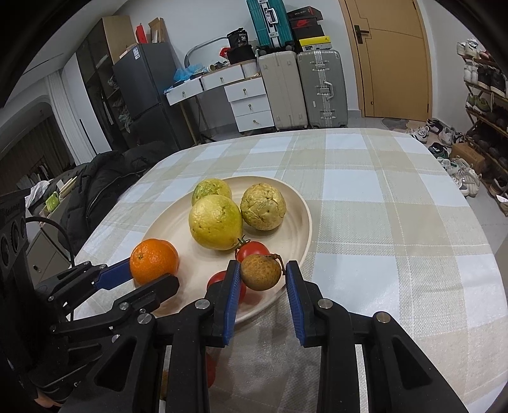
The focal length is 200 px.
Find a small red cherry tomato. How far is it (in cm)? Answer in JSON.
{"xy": [251, 247], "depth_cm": 15.9}
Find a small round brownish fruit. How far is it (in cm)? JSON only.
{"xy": [260, 271], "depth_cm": 11.6}
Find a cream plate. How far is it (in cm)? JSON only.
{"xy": [290, 240], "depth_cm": 18.6}
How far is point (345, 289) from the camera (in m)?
0.140
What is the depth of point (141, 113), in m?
1.579
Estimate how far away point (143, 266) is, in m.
0.147
